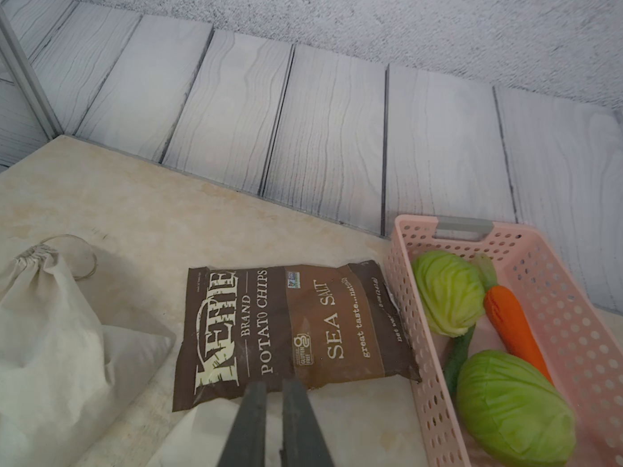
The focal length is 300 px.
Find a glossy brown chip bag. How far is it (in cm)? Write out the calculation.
Location: (308, 323)
Opposite edges: (182, 340), (396, 313)
Apparent span = √((396 − 182)² + (340 − 313)²) = 216 px
True span ≈ 26.1 cm
Distance = focal length × true span / apparent span = 300 × 26.1 / 216 = 36.2 cm
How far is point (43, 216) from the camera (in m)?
0.485
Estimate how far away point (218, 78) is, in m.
0.602
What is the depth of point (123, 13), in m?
0.678
